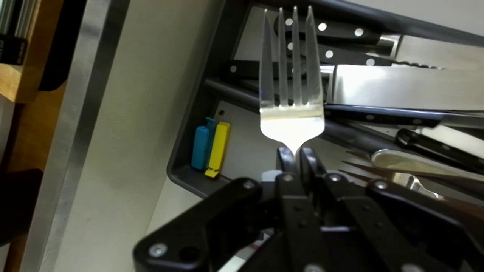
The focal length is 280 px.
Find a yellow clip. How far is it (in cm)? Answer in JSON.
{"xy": [221, 139], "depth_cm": 31.4}
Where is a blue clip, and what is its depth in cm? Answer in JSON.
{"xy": [205, 130], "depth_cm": 29.9}
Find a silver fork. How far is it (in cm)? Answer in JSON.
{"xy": [291, 122], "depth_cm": 16.6}
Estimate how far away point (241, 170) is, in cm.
32.0
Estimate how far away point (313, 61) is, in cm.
17.4
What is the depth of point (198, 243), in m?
0.088
